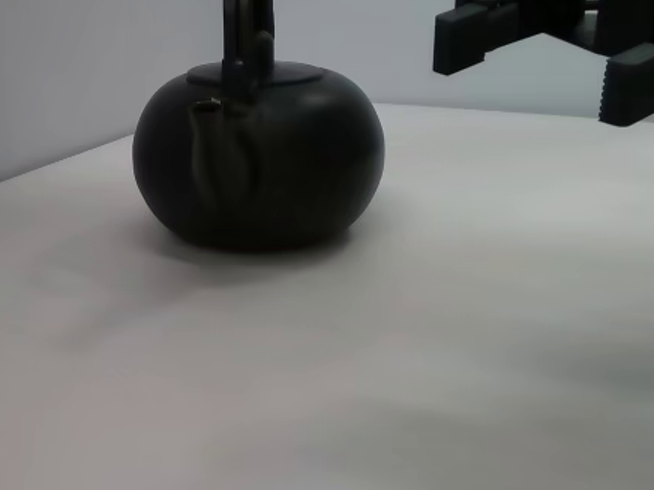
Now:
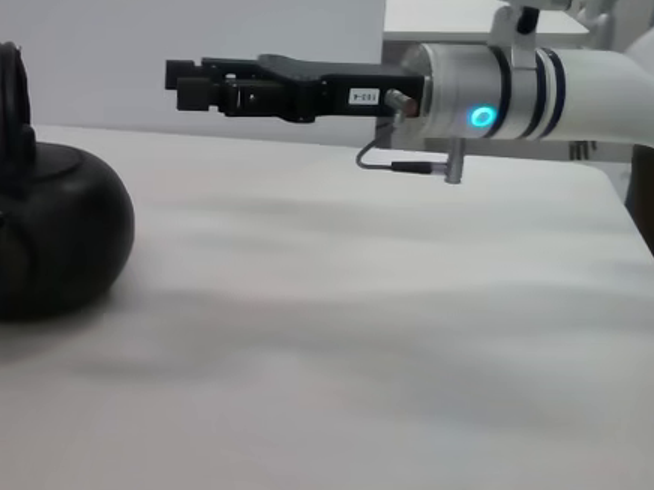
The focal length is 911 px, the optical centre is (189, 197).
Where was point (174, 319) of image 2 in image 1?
[424, 264]
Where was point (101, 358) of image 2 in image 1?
[328, 293]
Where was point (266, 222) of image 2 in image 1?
[553, 184]
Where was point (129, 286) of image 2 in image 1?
[373, 231]
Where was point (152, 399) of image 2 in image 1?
[384, 336]
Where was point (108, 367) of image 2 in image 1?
[336, 301]
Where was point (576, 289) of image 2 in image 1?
out of view
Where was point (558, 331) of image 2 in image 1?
out of view
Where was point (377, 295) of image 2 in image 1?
out of view
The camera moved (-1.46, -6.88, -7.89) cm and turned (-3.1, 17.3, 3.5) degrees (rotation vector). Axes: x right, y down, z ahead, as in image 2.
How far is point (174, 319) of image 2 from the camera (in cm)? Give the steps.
In image 1: (424, 264)
Lens distortion: small
Corrected for the turn = (424, 264) rotated by (3.1, -17.3, -3.5) degrees = (146, 207)
Shift in y = 207 - 319 = -112 px
Pixels from centre = 207 - 197 = 10 px
Depth = (focal length * move down - pixels from centre * move ahead) / shift = (911 * (-6.88) - 10 * (-7.89)) / (-112) = (-6267.68 - (-78.9)) / (-112) = -6188.78 / (-112) = 55.3 cm
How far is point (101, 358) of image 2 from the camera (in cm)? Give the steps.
In image 1: (328, 293)
Lens distortion: small
Corrected for the turn = (328, 293) rotated by (3.1, -17.3, -3.5) degrees = (55, 243)
Shift in y = 243 - 358 = -115 px
Pixels from centre = 243 - 197 = 46 px
Depth = (focal length * move down - pixels from centre * move ahead) / shift = (911 * (-6.88) - 46 * (-7.89)) / (-115) = (-6267.68 - (-362.94)) / (-115) = -5904.74 / (-115) = 51.3 cm
